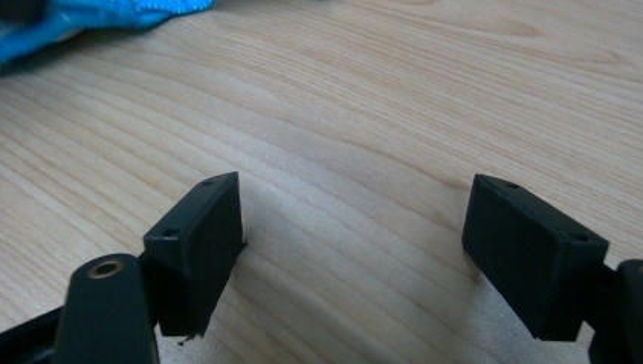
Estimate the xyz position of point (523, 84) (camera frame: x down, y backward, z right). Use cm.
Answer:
(-4.0, -13.6, 8.3)

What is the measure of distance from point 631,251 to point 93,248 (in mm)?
167

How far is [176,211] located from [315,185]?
52 millimetres

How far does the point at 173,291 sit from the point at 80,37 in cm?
14.8

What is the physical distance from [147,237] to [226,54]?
0.348ft

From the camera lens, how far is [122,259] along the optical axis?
2.48 inches

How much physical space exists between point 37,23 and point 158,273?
139 mm

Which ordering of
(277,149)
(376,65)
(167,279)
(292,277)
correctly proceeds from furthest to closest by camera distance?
(376,65) → (277,149) → (292,277) → (167,279)

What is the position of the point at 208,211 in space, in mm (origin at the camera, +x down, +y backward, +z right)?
(6, -72, -25)

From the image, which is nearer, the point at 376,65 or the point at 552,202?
the point at 552,202

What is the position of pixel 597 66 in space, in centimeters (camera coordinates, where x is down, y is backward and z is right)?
(-4.9, -14.1, 11.8)

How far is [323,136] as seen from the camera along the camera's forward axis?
123 mm

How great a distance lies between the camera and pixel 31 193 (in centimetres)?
11.2

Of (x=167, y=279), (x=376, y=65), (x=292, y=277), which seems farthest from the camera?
(x=376, y=65)

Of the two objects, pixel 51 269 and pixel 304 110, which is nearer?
pixel 51 269

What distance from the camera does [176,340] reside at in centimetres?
9.0

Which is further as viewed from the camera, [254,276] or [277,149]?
[277,149]

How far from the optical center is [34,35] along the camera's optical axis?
0.137 metres

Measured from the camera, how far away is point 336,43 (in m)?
0.148

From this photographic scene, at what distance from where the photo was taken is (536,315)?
0.066 meters

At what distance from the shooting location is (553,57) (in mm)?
144

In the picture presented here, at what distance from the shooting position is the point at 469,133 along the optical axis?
0.124m

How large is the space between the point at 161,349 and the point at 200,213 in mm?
47
